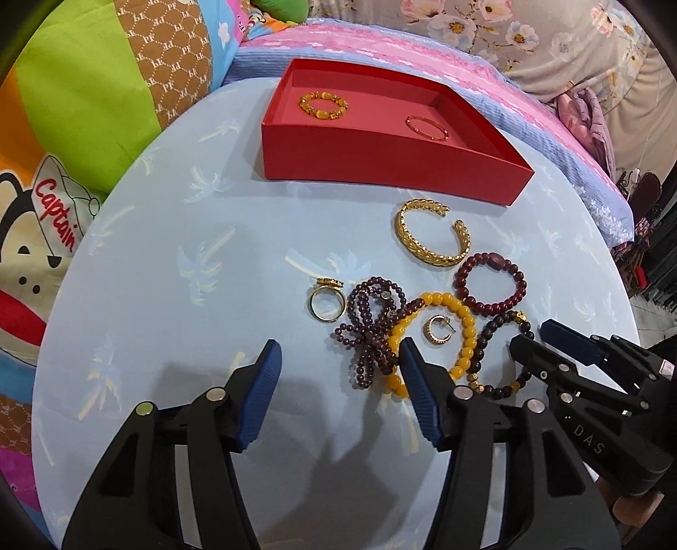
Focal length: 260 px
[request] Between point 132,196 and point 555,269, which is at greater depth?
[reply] Point 555,269.
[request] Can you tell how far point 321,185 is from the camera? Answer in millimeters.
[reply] Approximately 192 mm.
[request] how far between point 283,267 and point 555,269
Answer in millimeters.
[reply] Approximately 252 mm.
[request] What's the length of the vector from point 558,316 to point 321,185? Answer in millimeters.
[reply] Approximately 232 mm.
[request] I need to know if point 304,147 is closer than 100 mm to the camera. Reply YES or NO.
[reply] NO.
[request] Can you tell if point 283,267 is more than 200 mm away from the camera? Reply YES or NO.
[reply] NO.
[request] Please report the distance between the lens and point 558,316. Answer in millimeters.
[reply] Approximately 165 mm.
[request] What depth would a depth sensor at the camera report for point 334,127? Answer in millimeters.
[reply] Approximately 152 mm.
